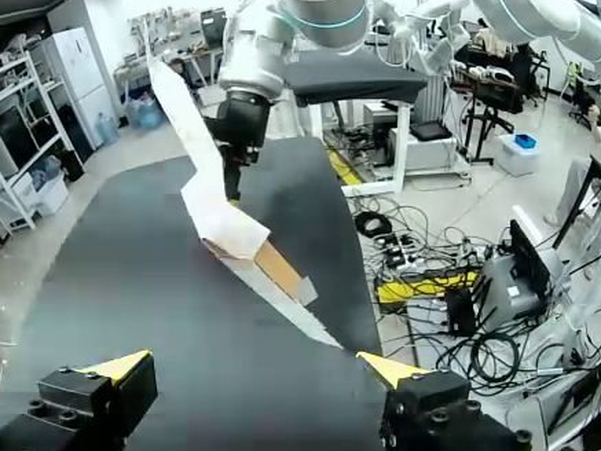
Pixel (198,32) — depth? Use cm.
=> 370.7 cm
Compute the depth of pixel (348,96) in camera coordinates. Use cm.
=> 128.7 cm
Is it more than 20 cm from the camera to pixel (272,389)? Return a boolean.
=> true
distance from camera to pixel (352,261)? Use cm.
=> 44.6 cm
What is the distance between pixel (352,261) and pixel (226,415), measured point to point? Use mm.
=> 287 mm
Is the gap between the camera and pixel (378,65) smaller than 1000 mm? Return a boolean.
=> false
